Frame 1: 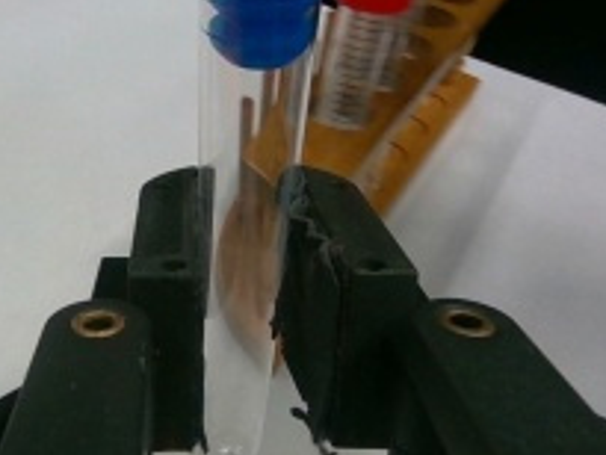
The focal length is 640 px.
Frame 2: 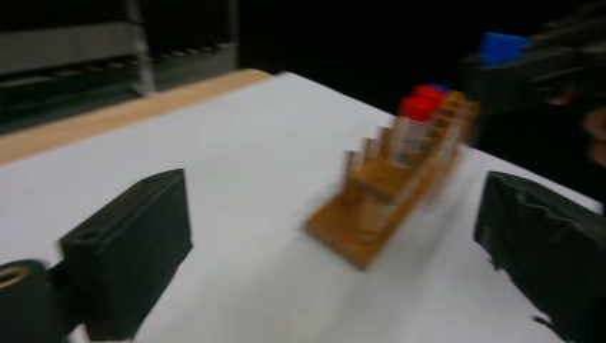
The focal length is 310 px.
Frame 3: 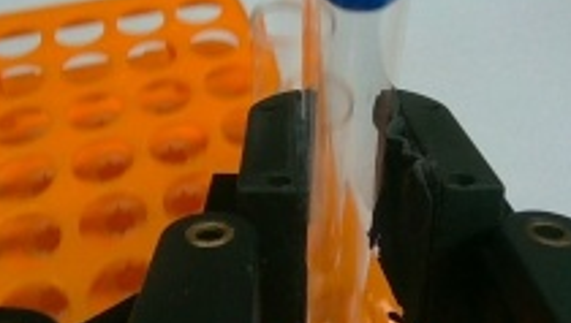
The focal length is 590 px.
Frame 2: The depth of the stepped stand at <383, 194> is 209 millimeters.
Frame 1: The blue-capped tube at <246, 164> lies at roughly 72 millimeters from the camera.
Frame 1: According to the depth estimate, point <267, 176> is 74 millimeters from the camera.
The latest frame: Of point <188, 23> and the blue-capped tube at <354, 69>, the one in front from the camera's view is the blue-capped tube at <354, 69>.
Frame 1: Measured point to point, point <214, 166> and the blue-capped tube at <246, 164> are 4 millimeters apart.
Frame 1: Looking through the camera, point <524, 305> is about 293 millimeters away.
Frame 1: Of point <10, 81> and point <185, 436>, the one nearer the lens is point <185, 436>.
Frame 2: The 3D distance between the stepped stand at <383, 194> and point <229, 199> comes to 162 millimeters.
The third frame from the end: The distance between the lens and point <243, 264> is 83 millimeters.
